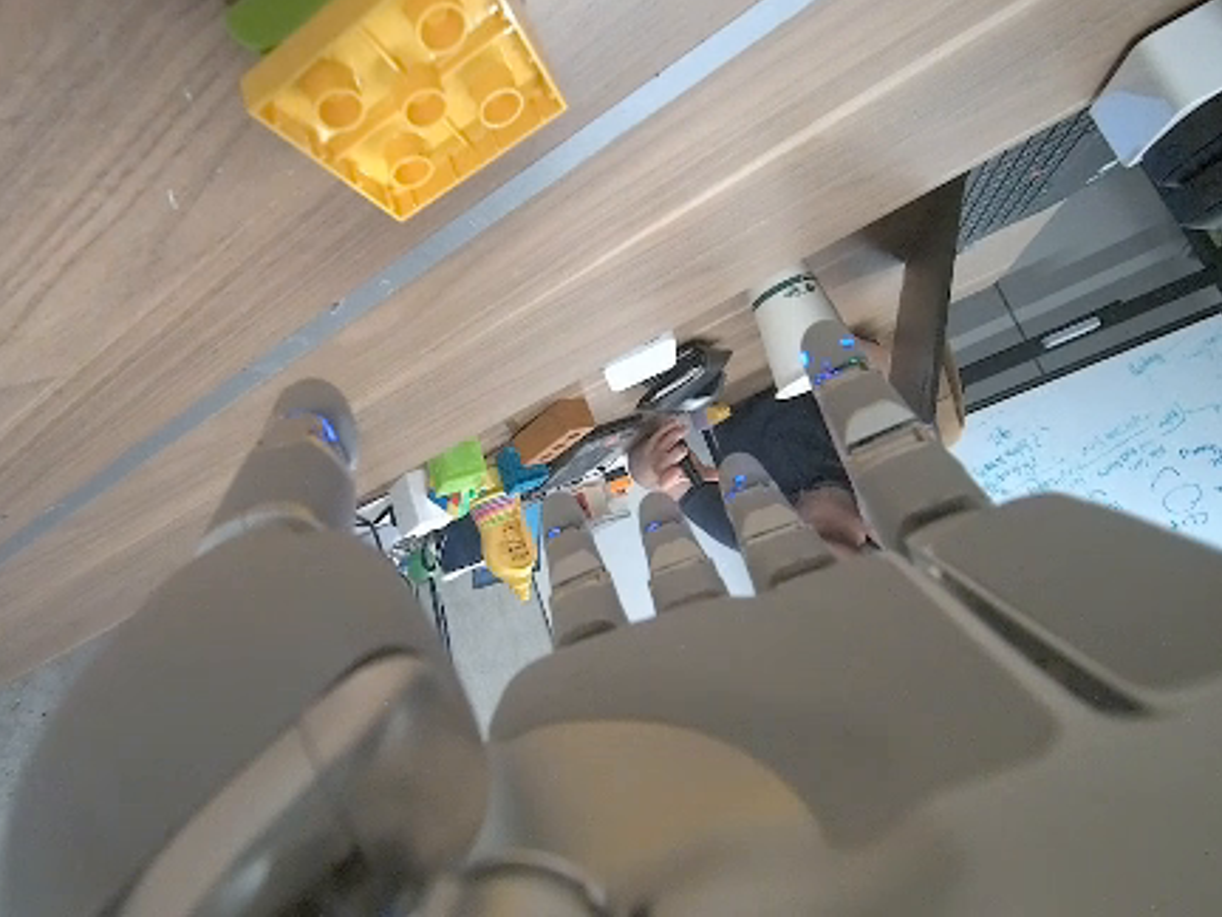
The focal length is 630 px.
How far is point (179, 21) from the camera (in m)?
0.16
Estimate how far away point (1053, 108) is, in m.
0.39
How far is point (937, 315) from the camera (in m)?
0.51
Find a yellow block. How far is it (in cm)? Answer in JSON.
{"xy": [403, 86], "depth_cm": 16.5}
